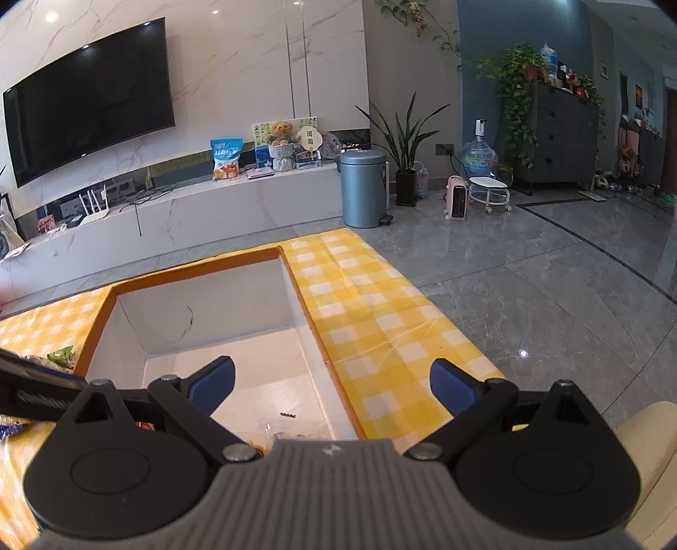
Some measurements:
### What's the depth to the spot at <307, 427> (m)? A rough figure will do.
Around 0.27 m.

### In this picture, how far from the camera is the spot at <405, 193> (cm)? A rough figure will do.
That's 185 cm.

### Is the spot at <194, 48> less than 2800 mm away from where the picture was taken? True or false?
true

